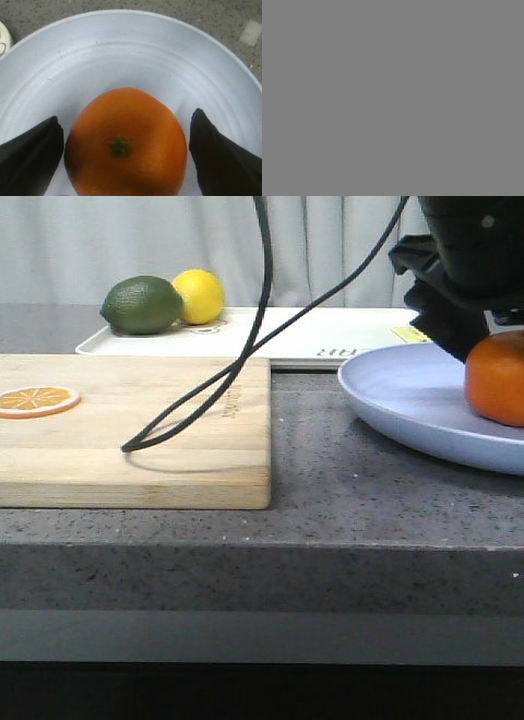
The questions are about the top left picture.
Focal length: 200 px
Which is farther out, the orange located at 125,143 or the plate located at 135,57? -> The plate.
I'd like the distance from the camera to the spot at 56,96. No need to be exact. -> 17 centimeters.
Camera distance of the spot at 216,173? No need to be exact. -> 8 centimeters.
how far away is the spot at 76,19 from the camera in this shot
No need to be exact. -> 16 centimeters.
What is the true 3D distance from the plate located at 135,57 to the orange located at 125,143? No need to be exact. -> 9 centimeters.
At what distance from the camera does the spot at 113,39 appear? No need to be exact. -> 17 centimeters.
